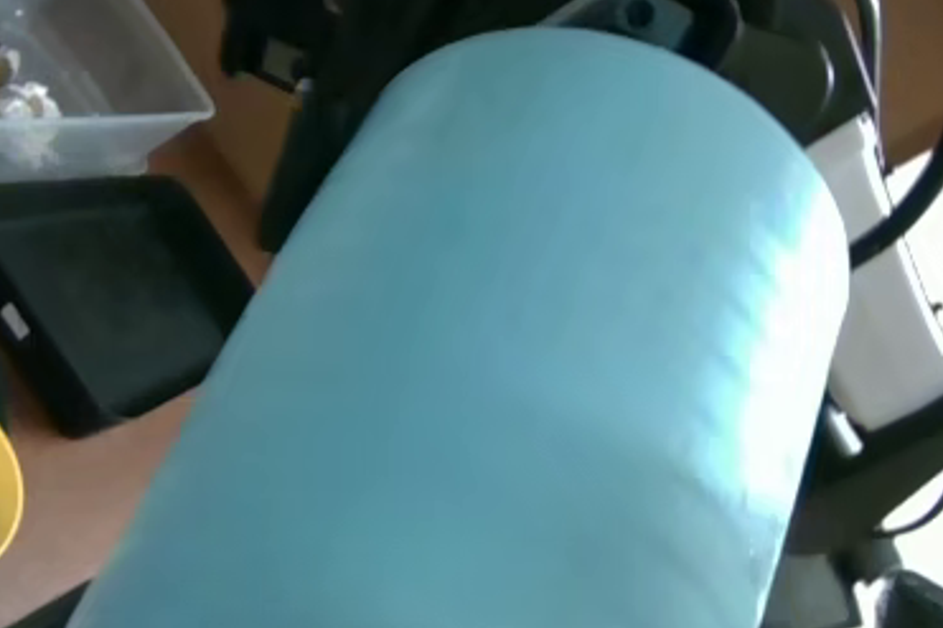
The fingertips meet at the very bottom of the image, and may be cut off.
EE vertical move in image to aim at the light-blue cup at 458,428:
up
